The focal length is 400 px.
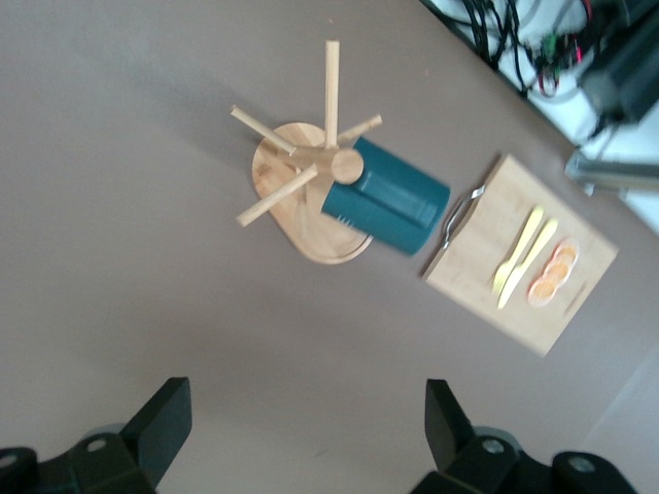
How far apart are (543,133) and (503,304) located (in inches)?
11.70

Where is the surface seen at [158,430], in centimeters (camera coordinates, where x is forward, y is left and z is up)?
(12.2, 5.4, -5.5)

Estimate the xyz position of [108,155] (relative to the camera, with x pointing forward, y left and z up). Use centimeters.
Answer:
(49.4, 28.0, 11.9)

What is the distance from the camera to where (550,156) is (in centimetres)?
67.2

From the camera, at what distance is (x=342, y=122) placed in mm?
564

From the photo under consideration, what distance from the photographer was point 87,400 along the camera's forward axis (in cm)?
56.7

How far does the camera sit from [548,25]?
611 millimetres

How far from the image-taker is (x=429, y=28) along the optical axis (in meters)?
0.562

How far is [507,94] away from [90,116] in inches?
23.21

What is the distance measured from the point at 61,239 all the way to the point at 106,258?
0.187 ft

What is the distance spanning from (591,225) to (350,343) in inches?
19.36

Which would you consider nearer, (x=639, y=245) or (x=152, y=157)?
(x=152, y=157)

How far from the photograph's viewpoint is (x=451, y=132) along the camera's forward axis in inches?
24.10

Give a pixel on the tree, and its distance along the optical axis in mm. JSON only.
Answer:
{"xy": [305, 153], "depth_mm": 369}

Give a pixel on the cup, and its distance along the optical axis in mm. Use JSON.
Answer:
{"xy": [386, 197], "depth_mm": 320}

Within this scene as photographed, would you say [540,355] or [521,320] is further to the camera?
[540,355]

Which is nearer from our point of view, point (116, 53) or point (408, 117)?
point (116, 53)

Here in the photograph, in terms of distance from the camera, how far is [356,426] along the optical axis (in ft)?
2.334

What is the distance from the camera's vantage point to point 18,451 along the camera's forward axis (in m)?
0.101
